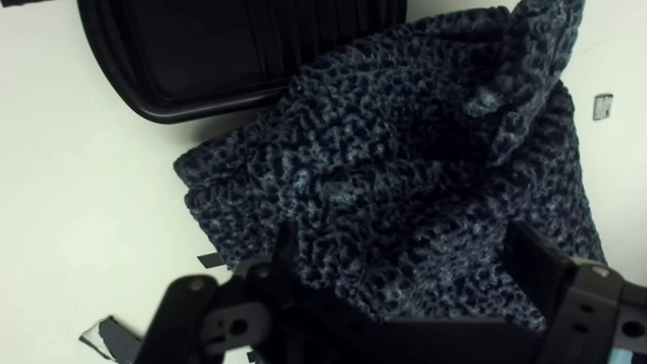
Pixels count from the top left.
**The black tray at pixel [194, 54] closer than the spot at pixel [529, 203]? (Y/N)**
N.

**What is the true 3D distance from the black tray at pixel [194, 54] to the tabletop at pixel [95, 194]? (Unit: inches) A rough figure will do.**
7 inches.

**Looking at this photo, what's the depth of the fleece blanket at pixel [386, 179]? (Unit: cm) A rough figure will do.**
27 centimeters.

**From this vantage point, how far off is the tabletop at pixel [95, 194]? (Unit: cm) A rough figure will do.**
39 centimeters.

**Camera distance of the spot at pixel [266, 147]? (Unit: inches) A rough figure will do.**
11 inches.

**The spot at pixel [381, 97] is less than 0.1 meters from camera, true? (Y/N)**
N.

